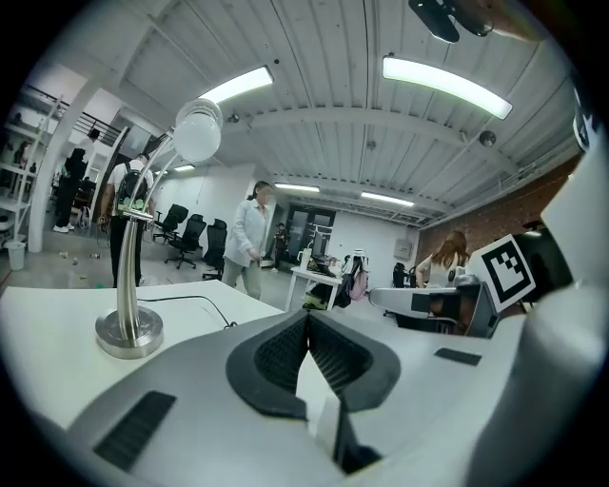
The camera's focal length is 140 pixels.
Operator: Say which is more distant from the camera: the point at column 332, row 145 or the point at column 297, row 194.
A) the point at column 332, row 145 B) the point at column 297, row 194
Robot: B) the point at column 297, row 194
Operator: Compare the depth of the point at column 284, row 221 and the point at column 256, row 209; which is closer to the camera?
A) the point at column 284, row 221 B) the point at column 256, row 209
Robot: B) the point at column 256, row 209
Operator: distance from camera to the point at column 360, row 178?
A) 5 feet B) 10 feet C) 20 feet
Robot: B) 10 feet
Operator: Give the depth of the point at column 266, row 154 relative to the camera.
A) 4 feet B) 9 feet
Robot: B) 9 feet
